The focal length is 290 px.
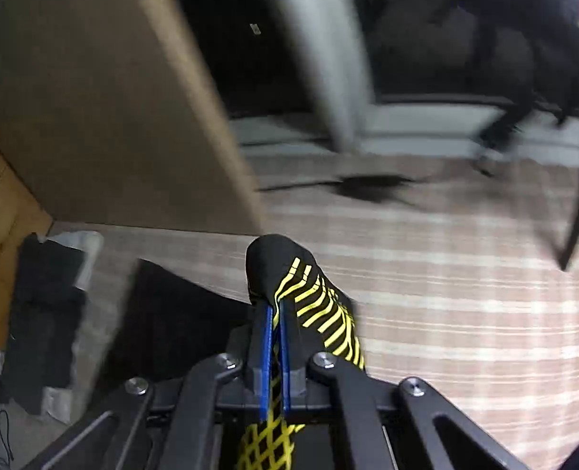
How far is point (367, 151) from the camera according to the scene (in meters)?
0.349

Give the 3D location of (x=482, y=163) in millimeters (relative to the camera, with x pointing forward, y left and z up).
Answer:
(288, -232, 84)

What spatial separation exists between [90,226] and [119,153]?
27.2 centimetres

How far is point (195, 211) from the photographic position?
13.72 inches

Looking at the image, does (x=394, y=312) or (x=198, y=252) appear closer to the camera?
(x=394, y=312)

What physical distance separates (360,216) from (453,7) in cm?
25.8

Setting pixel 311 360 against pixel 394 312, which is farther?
pixel 394 312

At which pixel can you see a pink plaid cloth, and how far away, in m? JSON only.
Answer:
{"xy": [464, 290], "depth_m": 0.237}

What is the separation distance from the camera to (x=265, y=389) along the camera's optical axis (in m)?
0.074

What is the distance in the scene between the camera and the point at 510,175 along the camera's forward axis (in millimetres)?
268

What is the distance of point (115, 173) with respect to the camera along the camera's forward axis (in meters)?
0.326

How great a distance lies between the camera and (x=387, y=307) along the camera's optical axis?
0.257 meters

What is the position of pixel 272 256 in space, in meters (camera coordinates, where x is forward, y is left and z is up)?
(0.140, 0.008, -0.010)

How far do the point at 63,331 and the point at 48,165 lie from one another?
0.271 meters

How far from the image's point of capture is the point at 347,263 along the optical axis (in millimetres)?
291

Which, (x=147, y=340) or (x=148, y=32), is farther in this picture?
(x=147, y=340)

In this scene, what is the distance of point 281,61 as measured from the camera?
1.013 feet

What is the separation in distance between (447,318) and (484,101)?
0.892 feet

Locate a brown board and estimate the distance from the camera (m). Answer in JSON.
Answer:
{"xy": [85, 76], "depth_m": 0.212}

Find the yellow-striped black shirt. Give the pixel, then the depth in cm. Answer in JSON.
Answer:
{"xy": [303, 290], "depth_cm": 13.5}
